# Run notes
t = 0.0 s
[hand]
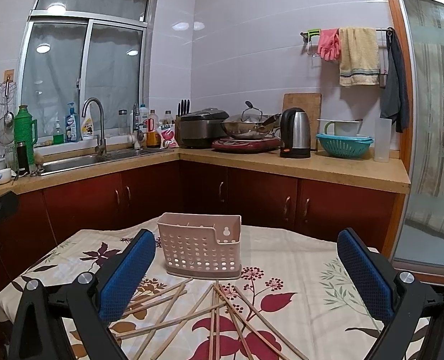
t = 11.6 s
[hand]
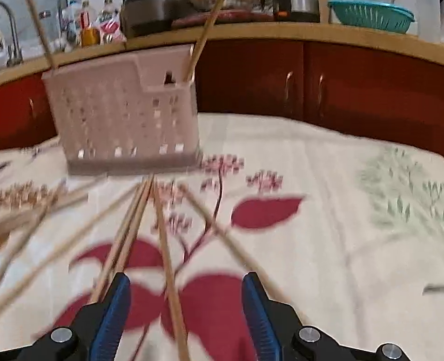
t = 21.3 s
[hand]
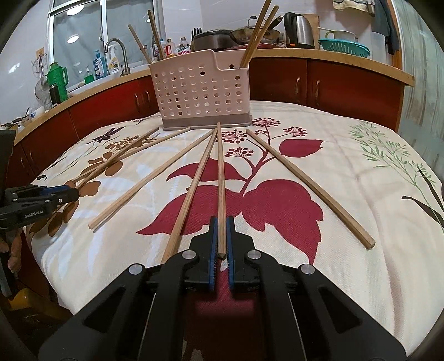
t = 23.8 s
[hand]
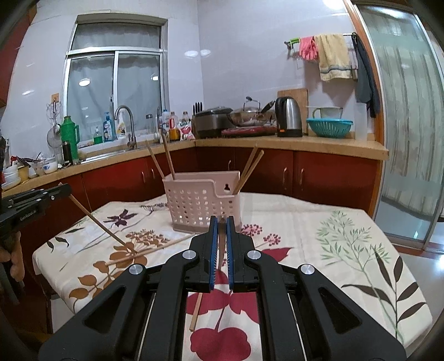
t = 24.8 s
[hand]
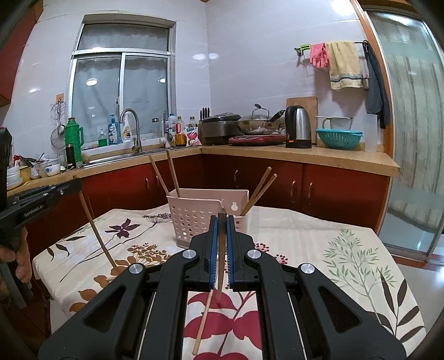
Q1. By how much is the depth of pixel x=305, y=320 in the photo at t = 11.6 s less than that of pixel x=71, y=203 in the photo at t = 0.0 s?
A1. 0.658 m

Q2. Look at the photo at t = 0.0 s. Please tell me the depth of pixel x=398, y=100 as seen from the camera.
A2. 0.774 m

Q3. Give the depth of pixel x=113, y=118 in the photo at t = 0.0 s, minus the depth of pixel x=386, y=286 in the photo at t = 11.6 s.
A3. 1.411 m

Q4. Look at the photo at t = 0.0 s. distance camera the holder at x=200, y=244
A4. 0.465 m

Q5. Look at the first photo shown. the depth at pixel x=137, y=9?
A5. 1.469 m

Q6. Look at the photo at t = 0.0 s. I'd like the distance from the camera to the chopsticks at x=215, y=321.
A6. 0.361 m

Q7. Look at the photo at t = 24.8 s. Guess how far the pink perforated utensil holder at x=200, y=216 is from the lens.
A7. 0.369 m

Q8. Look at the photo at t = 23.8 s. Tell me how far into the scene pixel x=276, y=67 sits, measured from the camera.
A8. 1.120 m

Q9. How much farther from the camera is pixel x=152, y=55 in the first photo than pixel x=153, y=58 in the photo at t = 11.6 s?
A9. 1.217 m

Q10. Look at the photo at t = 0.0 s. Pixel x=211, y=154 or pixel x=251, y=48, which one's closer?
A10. pixel x=211, y=154

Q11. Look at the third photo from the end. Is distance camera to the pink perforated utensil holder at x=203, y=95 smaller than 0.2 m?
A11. no

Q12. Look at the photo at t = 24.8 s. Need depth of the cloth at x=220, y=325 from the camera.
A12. 0.198 m

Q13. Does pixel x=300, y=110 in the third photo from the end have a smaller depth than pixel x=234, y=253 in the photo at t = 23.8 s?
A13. no

